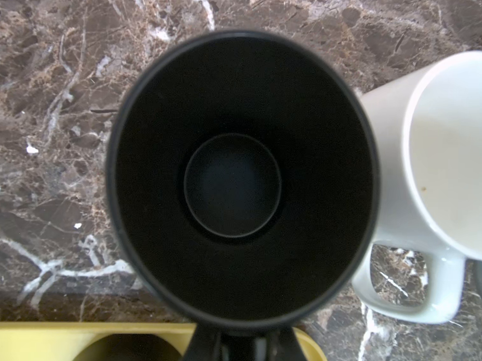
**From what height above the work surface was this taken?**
It's 0.160 metres up.

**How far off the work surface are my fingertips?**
The tips are 0.063 metres up.

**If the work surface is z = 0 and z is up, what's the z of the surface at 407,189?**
Its height is 0.086 metres.

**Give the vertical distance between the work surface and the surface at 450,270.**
Its height is 0.076 metres.

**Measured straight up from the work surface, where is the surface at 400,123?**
It's 0.085 metres up.

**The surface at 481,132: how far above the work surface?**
Its height is 0.066 metres.

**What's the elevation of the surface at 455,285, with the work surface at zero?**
Its height is 0.074 metres.

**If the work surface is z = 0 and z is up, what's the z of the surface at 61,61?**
Its height is 0.000 metres.

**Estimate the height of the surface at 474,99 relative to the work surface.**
It's 0.072 metres up.

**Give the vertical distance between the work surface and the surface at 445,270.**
Its height is 0.075 metres.

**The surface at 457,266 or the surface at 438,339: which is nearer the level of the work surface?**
The surface at 438,339 is lower.

